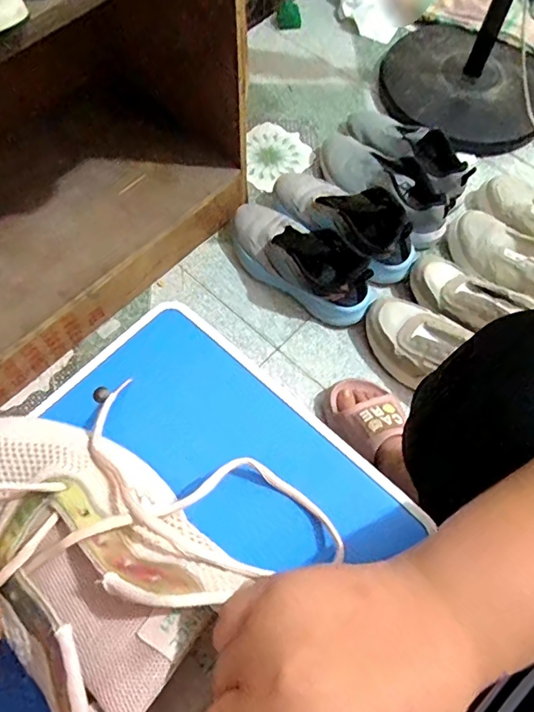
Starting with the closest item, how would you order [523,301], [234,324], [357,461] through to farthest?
[357,461]
[523,301]
[234,324]

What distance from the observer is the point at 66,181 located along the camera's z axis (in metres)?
0.87

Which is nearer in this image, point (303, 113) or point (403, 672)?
point (403, 672)

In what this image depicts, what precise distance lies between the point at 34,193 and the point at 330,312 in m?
0.57

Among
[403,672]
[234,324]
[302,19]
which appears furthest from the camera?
[302,19]

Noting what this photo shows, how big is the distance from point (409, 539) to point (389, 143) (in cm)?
82.3

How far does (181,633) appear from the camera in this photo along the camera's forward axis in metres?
0.22

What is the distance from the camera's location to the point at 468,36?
1.06 m

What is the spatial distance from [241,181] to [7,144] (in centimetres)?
40.0

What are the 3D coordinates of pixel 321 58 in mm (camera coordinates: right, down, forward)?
(125, -676, 1123)

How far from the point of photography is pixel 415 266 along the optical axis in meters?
0.82

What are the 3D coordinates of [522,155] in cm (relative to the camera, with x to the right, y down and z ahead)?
(50.3, -39.3, 97.1)

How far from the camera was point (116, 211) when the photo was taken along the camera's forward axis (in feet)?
2.71

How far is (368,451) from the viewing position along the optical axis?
667 millimetres

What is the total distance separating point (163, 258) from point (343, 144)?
42.3cm

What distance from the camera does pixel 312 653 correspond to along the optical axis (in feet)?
0.57

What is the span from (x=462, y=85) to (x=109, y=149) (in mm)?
746

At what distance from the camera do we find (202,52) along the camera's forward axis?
27.79 inches

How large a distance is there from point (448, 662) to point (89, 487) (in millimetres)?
176

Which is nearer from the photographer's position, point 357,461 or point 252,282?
point 357,461

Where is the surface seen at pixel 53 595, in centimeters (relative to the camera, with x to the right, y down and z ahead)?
(-9.9, 11.1, 22.8)

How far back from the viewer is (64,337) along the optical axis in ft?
2.52

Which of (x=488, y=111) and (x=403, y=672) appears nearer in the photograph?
(x=403, y=672)
